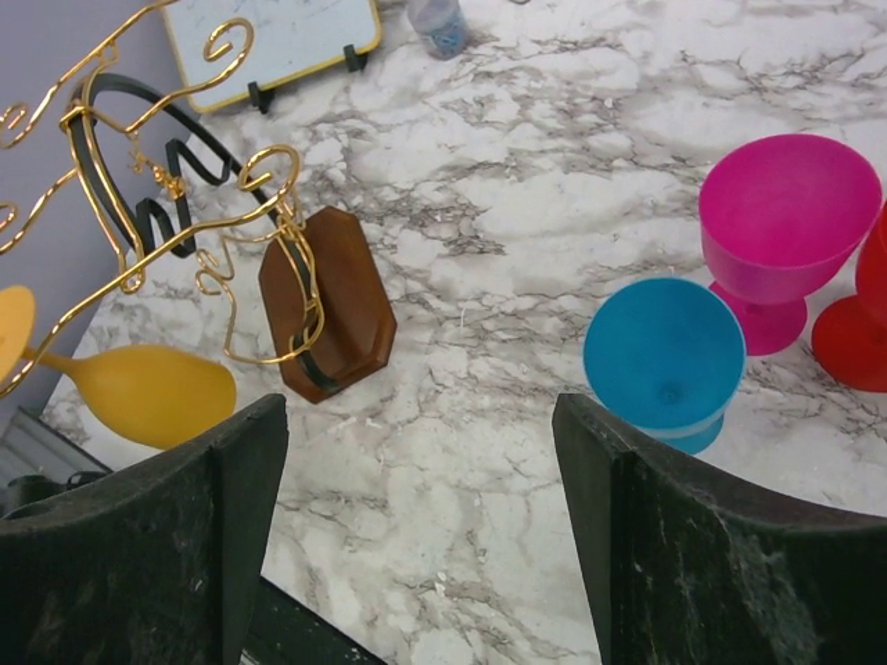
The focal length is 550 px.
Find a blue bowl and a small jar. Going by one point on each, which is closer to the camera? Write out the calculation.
Blue bowl: pixel (663, 353), depth ≈ 32.2 cm
Small jar: pixel (451, 33), depth ≈ 61.7 cm
Comparison: 32.2 < 61.7
Closer: blue bowl
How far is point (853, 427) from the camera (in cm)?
38.0
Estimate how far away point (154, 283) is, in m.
0.723
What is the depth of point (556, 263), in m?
0.507
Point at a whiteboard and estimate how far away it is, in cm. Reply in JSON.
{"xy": [302, 35], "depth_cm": 68.7}
